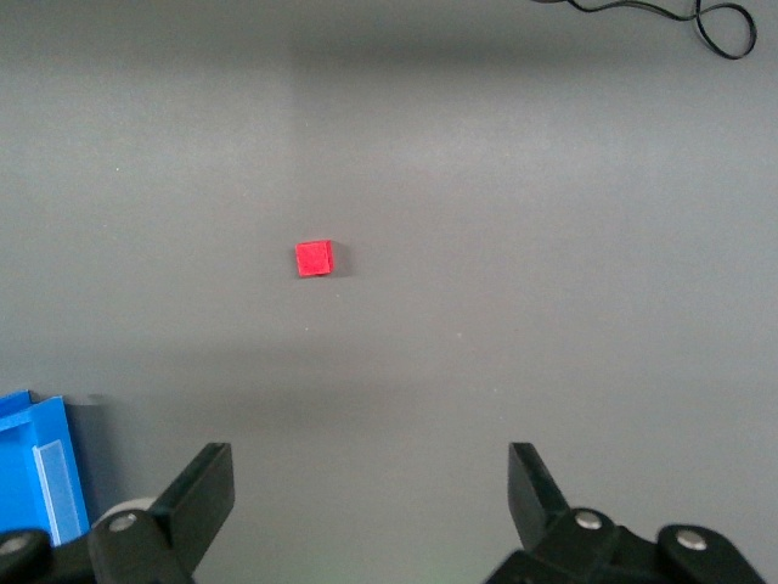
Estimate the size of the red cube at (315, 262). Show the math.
Actual size ≈ 4.1 cm
Opposite edges: (312, 241), (317, 276)
Size in pixels = √((317 - 312)² + (276 - 241)²) = 35 px
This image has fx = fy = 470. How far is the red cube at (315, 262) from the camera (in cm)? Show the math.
Depth = focal length · actual size / size in pixels = 470 · 4.1 / 35 = 55.1 cm
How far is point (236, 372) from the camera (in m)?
0.60
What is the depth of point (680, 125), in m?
0.55
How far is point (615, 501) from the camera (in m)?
0.63
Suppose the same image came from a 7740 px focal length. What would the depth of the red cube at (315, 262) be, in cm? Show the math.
Depth = focal length · actual size / size in pixels = 7740 · 4.1 / 35 = 906.7 cm
